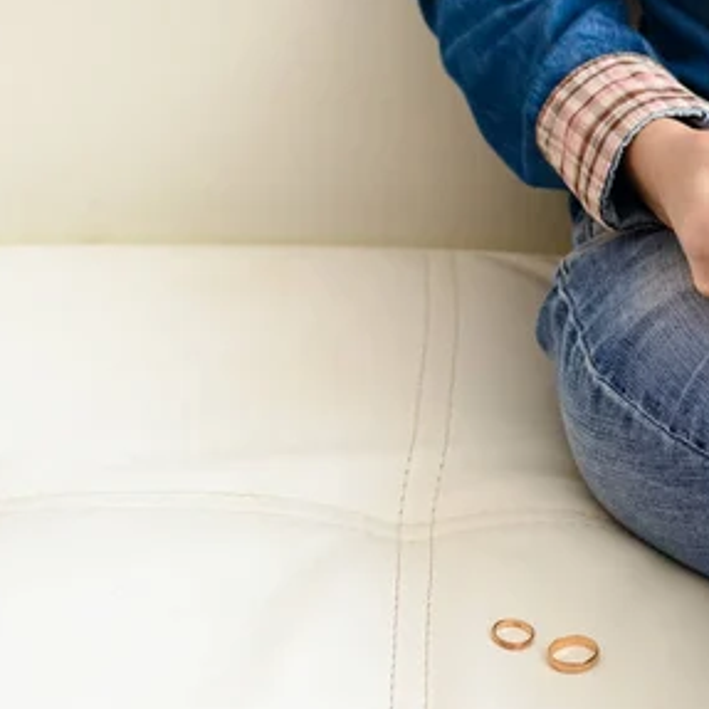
**Question:** depth of the shirt cuff located at (611, 122)
Round it. Use a full sentence.
**Answer:** The distance from the camera to the shirt cuff located at (611, 122) is 131cm.

